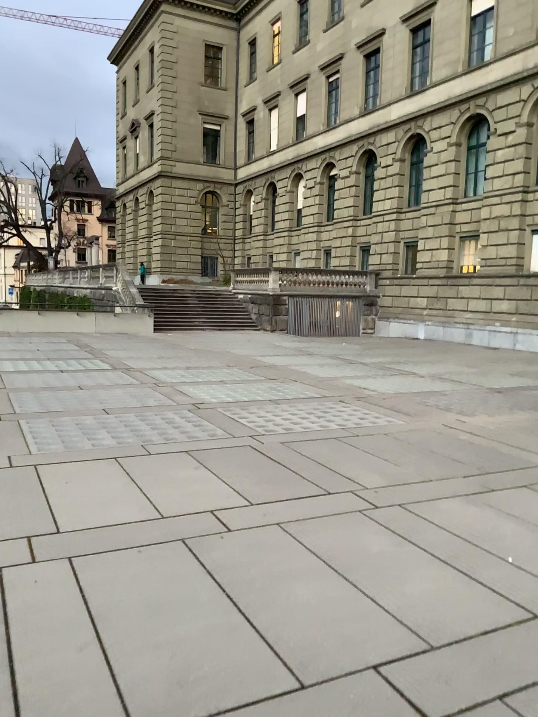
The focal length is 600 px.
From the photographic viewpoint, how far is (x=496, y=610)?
131 inches

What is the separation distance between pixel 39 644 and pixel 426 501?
3257mm

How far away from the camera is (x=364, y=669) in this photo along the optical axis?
8.96 feet

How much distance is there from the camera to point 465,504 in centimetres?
496

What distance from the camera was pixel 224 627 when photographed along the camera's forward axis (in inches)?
119

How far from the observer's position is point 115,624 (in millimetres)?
3004

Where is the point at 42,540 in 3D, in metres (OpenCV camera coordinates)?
(-1.49, 1.25, 3.92)

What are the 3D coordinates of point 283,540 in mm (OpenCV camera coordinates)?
(104, 1314, 4113)

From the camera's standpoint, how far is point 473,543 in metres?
4.20

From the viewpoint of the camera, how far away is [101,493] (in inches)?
186

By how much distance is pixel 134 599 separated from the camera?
326 cm

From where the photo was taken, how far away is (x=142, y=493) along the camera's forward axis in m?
4.80

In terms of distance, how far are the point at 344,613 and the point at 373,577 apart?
0.49 meters

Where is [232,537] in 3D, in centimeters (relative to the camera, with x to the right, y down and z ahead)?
(-24, 130, 412)
